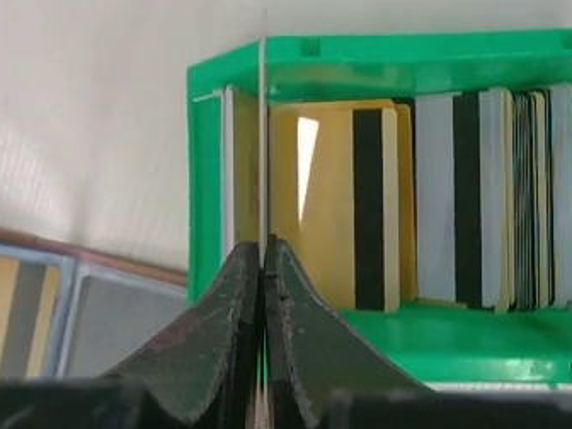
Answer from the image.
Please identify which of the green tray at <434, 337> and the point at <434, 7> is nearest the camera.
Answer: The green tray at <434, 337>.
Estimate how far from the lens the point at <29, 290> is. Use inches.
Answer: 12.3 in.
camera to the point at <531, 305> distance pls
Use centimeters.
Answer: 26.6 cm.
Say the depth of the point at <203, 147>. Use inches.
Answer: 11.3 in.
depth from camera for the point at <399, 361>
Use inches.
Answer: 9.5 in.
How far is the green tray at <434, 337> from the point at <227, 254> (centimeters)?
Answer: 8.7 cm.
